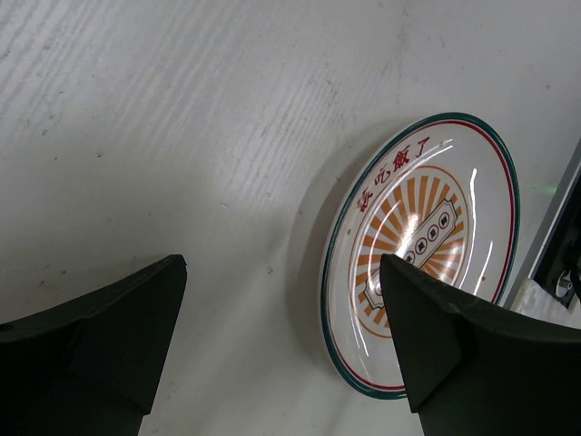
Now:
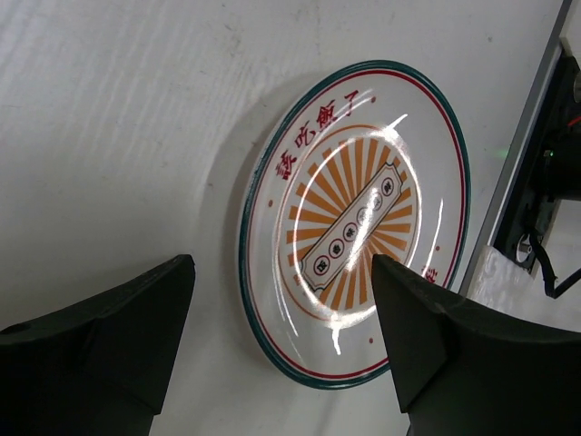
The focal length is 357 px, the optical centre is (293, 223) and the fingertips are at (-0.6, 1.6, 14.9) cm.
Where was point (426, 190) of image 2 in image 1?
[478, 225]
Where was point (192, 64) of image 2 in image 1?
[297, 112]
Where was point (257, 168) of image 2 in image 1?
[344, 202]
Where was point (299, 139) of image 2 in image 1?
[377, 178]
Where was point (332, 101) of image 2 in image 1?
[408, 146]
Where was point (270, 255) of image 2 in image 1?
[344, 276]
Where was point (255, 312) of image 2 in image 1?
[329, 325]
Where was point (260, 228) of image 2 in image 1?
[339, 252]
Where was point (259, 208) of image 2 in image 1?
[339, 235]
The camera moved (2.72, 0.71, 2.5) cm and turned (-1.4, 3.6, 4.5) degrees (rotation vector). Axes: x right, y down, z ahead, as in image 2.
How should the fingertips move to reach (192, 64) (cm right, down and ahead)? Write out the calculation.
Same point in image 1: (297, 112)
Lens distortion: small
Without the rotation = (297, 112) rotated by (1.4, -3.6, -4.5) degrees = (265, 103)
Parallax in x = 265 − 192 = 73 px
Pixels from centre = 265 − 293 = -28 px
Depth = (focal length × move right − pixels from centre × move ahead) / parallax = (357 × 2.72 − (-28) × 2.5) / 73 = (971.04 − (-70)) / 73 = 1041.04 / 73 = 14.3 cm
Right of the camera = (x − centre x) × depth / focal length = (192 − 293) × 14.3 / 357 = -4.0 cm
Down from the camera = (y − centre y) × depth / focal length = (64 − 223) × 14.3 / 357 = -6.4 cm
From the fingertips = (right, down, depth) − fingertips = (-4.0, -6.4, 14.3) − (-0.6, 1.6, 14.9) = (-3.4, -8.0, -0.6) cm
Would closing now pinch that exact spot? no
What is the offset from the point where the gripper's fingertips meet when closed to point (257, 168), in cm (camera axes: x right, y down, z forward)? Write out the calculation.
Same point in image 1: (344, 202)
Lens distortion: small
Without the rotation = (344, 202) rotated by (1.4, -3.6, -4.5) degrees = (319, 190)
Parallax in x = 319 − 257 = 62 px
Pixels from centre = 319 − 293 = 26 px
Depth = (focal length × move right − pixels from centre × move ahead) / parallax = (357 × 2.72 − 26 × 2.5) / 62 = (971.04 − 65) / 62 = 906.04 / 62 = 14.6 cm
Right of the camera = (x − centre x) × depth / focal length = (257 − 293) × 14.6 / 357 = -1.5 cm
Down from the camera = (y − centre y) × depth / focal length = (168 − 223) × 14.6 / 357 = -2.2 cm
From the fingertips = (right, down, depth) − fingertips = (-1.5, -2.2, 14.6) − (-0.6, 1.6, 14.9) = (-0.9, -3.8, -0.3) cm
Would closing now pinch that exact spot? no
